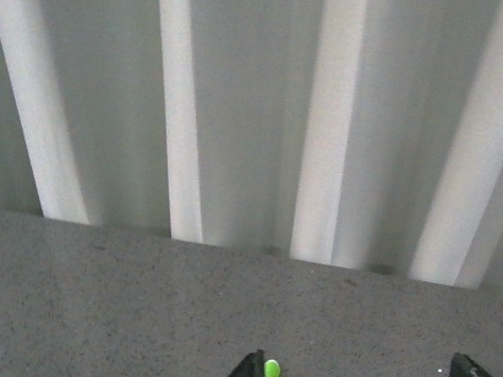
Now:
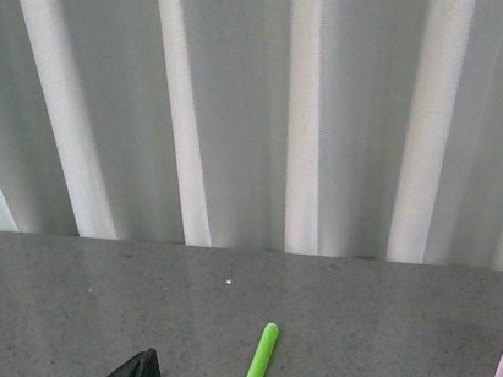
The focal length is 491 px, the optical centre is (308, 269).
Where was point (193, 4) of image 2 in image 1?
out of view
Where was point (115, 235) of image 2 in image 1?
[86, 219]
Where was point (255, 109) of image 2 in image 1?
[270, 81]
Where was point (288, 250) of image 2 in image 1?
[294, 255]
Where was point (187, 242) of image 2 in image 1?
[174, 236]
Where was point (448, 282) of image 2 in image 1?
[484, 313]
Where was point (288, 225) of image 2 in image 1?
[297, 227]
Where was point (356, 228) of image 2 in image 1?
[379, 236]
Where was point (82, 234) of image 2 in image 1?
[46, 214]
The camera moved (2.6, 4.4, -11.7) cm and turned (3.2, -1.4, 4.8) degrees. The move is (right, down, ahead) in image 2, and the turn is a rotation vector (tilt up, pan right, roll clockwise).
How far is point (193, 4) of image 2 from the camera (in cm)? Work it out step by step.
Match in image 1: out of view, so can't triangulate
Estimated depth ≈ 52.6 cm
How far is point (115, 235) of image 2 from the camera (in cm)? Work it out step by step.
Match in image 1: (86, 219)
Lens distortion: small
Corrected for the turn = (86, 219) rotated by (-3.2, 1.4, -4.8) degrees = (99, 265)
Disparity in y = 265 - 235 = 30 px
Pixels from centre = 265 - 269 = -4 px
Depth = (focal length · move down - pixels from centre · move ahead) / disparity = (491 · 4.4 - (-4) · (-11.7)) / 30 = (2160.4 - 46.8) / 30 = 2113.6 / 30 = 70.5 cm
